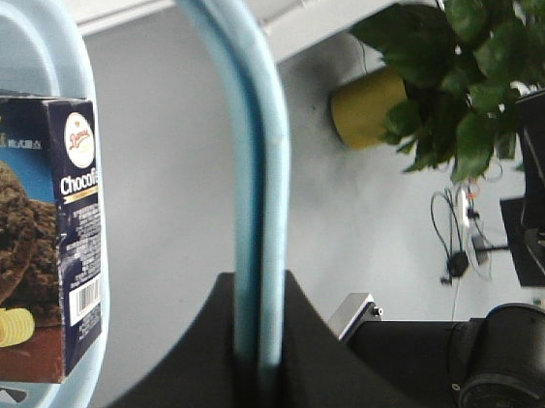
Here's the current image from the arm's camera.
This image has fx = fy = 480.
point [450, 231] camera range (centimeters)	230.7
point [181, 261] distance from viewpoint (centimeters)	114.2
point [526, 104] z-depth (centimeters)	29.4
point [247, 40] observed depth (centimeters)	8.3
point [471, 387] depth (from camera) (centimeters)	39.3
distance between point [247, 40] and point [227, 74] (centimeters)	0.7
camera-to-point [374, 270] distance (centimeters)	175.8
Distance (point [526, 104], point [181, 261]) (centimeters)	94.6
